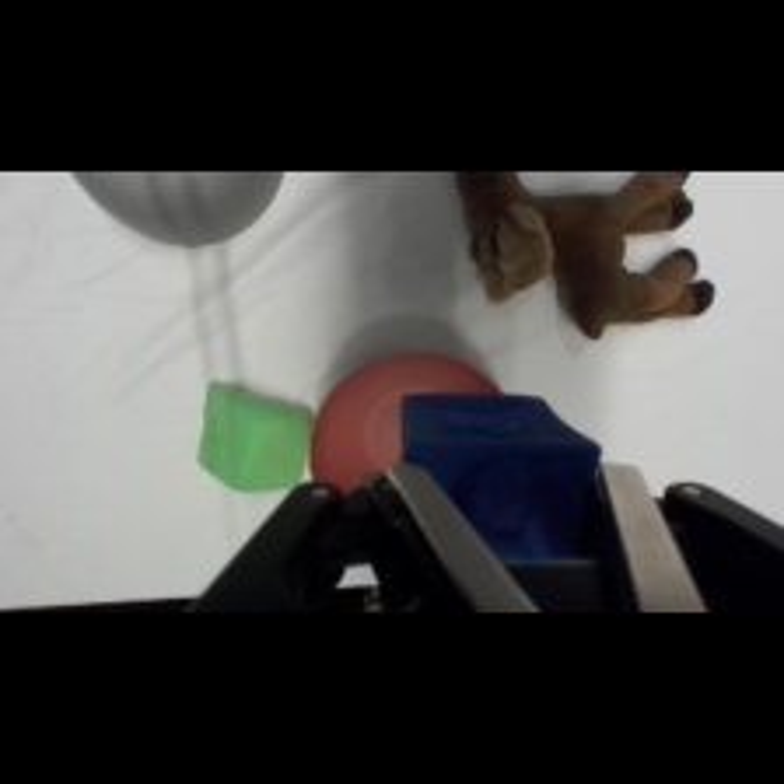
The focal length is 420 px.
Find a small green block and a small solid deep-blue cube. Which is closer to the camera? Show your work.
Small green block: at (250, 442), depth ≈ 36.0 cm
Small solid deep-blue cube: at (519, 474), depth ≈ 11.8 cm
Comparison: 11.8 < 36.0
Closer to the camera: small solid deep-blue cube
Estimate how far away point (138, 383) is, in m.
0.39
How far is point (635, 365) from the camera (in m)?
0.40
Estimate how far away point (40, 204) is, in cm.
35.3
